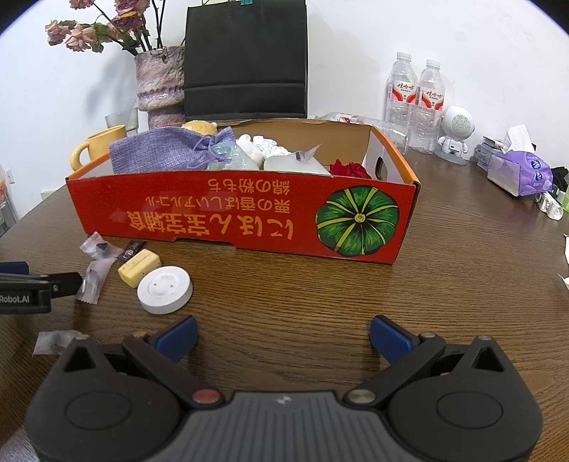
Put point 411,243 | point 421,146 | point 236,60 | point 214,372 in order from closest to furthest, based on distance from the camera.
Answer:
1. point 214,372
2. point 411,243
3. point 236,60
4. point 421,146

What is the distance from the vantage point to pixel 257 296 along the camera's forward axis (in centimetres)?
17.8

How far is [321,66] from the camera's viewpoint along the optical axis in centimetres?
47.7

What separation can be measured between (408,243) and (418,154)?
37.5cm

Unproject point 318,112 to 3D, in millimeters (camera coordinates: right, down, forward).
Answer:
(78, -334, 548)

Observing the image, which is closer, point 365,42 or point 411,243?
point 411,243

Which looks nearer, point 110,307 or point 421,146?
point 110,307

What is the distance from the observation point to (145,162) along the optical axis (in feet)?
0.664

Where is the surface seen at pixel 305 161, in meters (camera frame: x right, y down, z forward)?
(0.021, -0.099, 0.262)

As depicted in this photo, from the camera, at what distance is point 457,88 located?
1.410ft

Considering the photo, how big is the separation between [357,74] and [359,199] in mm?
493

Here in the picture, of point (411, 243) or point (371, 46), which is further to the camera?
point (371, 46)

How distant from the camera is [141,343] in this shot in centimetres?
7.7

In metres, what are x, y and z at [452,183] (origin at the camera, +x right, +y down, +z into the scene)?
(0.280, -0.122, 0.368)

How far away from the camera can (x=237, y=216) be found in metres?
0.194

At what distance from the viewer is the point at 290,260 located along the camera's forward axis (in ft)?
0.680

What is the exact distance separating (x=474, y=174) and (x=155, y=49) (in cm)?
72.7

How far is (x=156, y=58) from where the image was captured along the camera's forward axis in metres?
0.396

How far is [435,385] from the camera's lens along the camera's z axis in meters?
0.052

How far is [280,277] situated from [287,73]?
0.416m

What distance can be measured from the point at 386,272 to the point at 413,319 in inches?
1.90

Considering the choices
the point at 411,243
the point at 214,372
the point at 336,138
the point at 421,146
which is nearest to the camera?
the point at 214,372

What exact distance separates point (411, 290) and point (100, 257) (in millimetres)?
266
